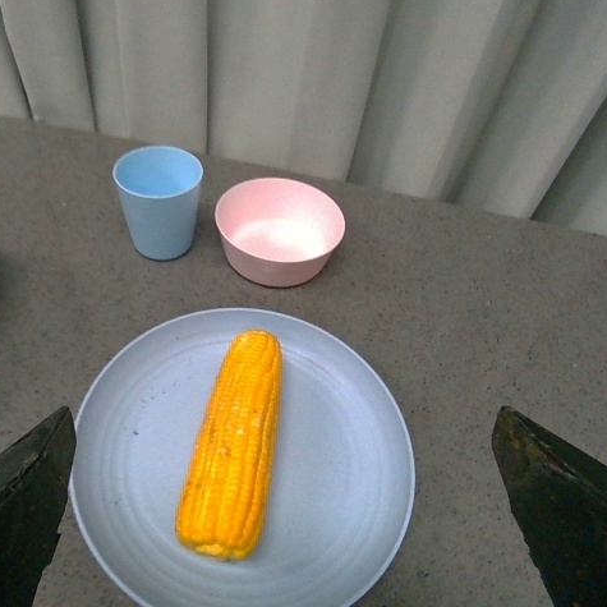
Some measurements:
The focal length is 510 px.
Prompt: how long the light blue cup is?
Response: 10.3cm.

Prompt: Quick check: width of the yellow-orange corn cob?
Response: 4.8cm.

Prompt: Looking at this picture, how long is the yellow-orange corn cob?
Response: 15.2cm.

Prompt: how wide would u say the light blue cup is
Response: 6.9cm.

